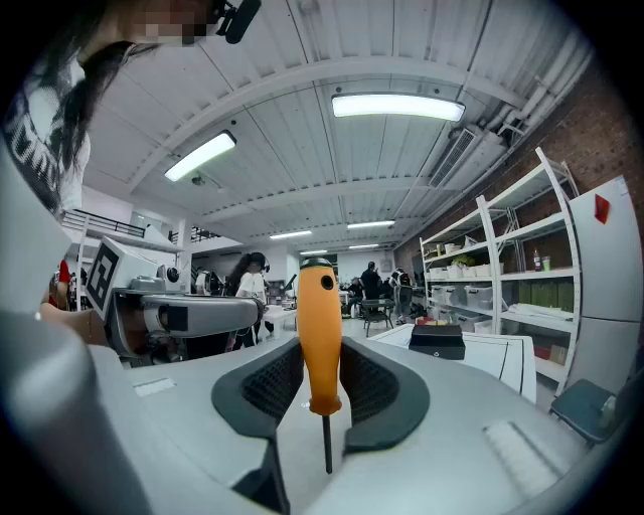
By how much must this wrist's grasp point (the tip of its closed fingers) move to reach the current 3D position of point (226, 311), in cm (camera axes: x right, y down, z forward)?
(-7.0, -1.2, 0.1)

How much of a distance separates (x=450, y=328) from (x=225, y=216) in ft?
13.339

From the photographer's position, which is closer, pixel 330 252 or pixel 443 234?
pixel 443 234

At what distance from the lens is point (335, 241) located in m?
5.672

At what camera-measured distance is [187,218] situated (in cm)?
275.7

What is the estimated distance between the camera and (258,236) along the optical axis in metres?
5.024

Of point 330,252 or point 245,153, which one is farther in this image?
point 330,252

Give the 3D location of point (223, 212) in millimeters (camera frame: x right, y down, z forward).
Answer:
(-2261, -1105, 3076)

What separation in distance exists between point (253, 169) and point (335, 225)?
296.4cm

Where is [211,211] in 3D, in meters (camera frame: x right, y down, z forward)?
(-2.633, -1.170, 3.086)

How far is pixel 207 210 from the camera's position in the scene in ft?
9.864

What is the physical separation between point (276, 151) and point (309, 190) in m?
1.027

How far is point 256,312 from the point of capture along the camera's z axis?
0.122m

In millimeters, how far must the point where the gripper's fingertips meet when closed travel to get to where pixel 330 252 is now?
5687

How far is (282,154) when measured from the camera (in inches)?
72.78

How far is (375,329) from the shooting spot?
3171 mm

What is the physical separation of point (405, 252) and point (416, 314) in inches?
106.82

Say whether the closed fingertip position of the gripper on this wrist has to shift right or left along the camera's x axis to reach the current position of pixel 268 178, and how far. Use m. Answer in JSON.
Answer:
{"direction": "left", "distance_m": 0.905}

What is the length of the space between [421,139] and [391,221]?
85.16 inches

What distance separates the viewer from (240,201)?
9.552ft

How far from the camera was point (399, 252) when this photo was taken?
5544 millimetres

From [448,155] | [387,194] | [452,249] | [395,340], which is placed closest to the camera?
[395,340]

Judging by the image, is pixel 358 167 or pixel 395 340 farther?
pixel 358 167

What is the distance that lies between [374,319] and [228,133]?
3.648m

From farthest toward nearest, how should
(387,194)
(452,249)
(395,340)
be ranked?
(387,194) → (452,249) → (395,340)

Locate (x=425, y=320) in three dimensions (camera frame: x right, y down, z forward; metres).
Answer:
(2.126, 1.234, 2.644)

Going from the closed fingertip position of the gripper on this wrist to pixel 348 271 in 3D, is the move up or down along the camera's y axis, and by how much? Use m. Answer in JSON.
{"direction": "down", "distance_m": 0.348}
